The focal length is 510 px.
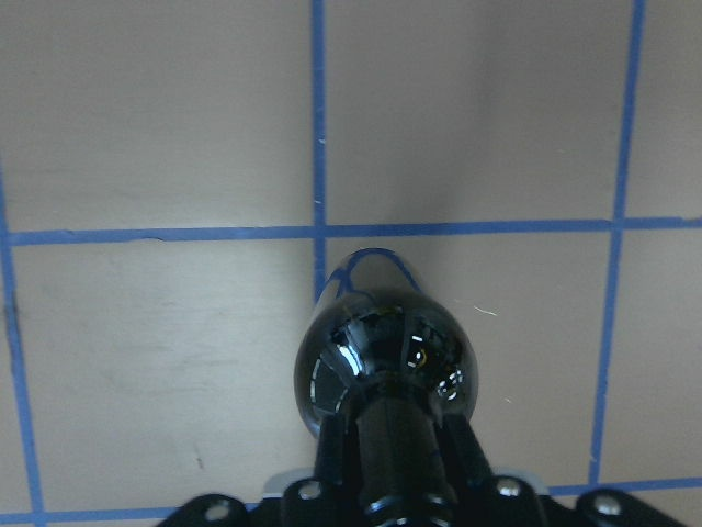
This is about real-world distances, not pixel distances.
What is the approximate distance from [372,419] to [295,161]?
278 mm

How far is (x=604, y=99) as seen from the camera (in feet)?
1.296

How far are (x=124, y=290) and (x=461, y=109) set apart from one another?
0.979 feet

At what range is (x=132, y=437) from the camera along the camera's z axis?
42.2 cm

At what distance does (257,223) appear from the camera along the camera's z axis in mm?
397

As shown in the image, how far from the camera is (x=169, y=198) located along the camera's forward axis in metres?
0.389

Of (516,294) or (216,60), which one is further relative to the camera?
(516,294)

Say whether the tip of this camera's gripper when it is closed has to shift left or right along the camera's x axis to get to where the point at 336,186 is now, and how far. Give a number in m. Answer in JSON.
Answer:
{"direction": "left", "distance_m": 0.027}

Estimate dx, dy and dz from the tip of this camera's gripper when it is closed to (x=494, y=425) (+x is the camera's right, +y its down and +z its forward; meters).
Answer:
(0.108, 0.082, 0.279)

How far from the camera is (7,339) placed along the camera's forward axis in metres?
0.402

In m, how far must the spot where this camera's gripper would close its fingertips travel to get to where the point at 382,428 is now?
0.025

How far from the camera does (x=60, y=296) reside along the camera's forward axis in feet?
1.306

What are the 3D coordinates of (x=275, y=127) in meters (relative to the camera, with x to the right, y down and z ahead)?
(-0.061, -0.102, 0.385)

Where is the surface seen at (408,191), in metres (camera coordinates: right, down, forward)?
(0.042, -0.056, 0.399)

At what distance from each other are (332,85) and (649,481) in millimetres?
444

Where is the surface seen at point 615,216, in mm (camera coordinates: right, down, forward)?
(212, -37, 412)

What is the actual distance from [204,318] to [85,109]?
0.180m

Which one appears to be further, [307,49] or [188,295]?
[188,295]

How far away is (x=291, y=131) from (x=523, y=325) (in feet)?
0.808

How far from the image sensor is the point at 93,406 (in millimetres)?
416

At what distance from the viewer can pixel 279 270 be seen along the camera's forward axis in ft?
1.327

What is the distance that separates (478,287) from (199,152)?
24.5 cm

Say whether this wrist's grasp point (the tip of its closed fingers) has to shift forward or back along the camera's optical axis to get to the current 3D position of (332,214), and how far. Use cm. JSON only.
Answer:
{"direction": "forward", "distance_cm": 23.8}

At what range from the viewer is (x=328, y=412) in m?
0.179

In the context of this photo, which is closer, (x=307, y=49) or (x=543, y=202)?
(x=307, y=49)
